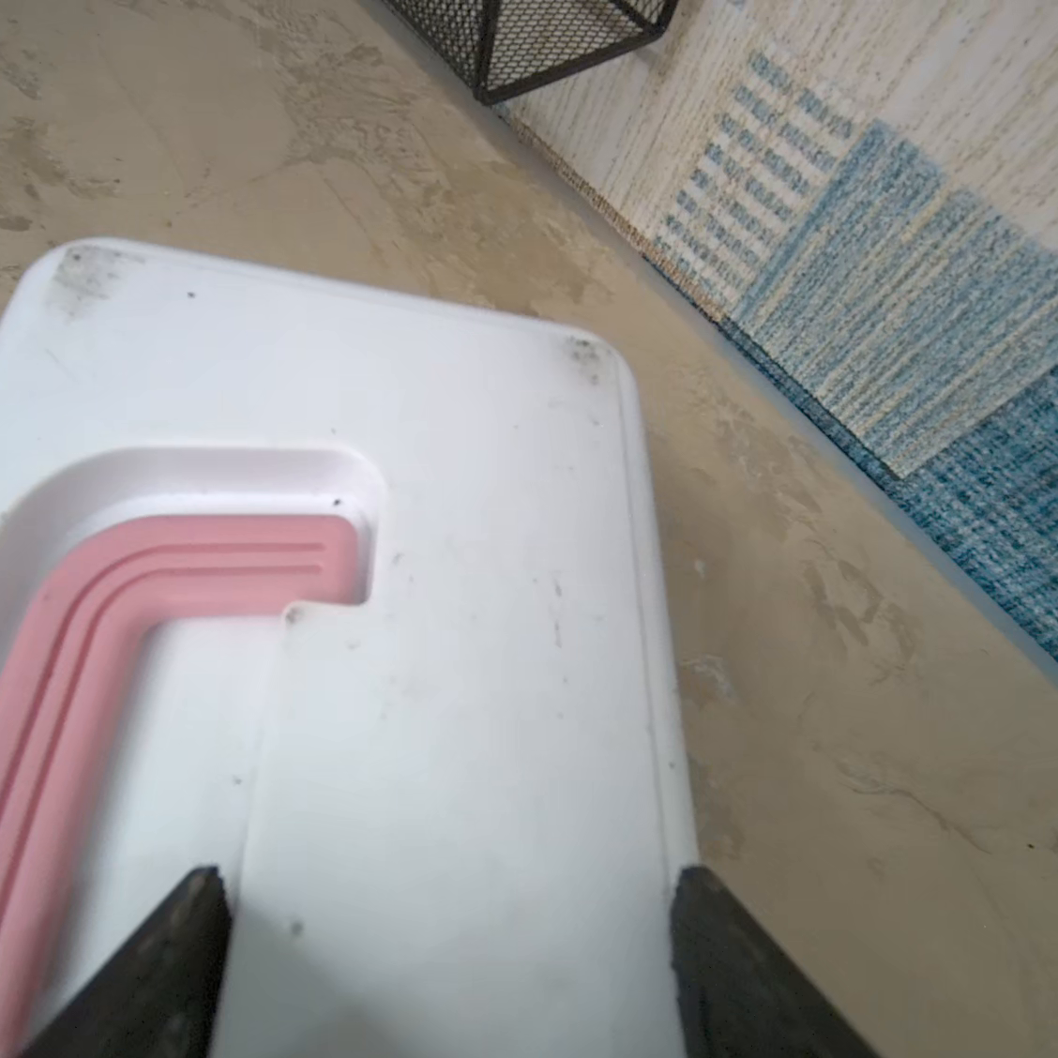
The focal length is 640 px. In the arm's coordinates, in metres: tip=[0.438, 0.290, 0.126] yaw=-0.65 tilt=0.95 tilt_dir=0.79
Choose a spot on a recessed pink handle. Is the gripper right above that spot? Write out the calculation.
Recessed pink handle: at (160, 568)
Spot straight below the gripper: (440, 918)
Error right in the picture: about -0.051 m
Error up in the picture: about 0.052 m
Picture right, in the arm's axes = (cos(yaw), sin(yaw)) = (cos(-0.65), sin(-0.65)) = (0.796, -0.605)
Picture up, in the arm's axes = (-sin(yaw), cos(yaw)) = (0.605, 0.796)
Move = error right * picture right + error up * picture up = -0.051 * (0.796, -0.605) + 0.052 * (0.605, 0.796) = (-0.009, 0.072) m
Target = tip + move = (0.438, 0.290) + (-0.009, 0.072) = (0.429, 0.362) m
Length of the move = sqrt((-0.009)^2 + 0.072^2) = 0.073 m
Lined up (within 0.02 m)? 0.073 >= 0.02, so no
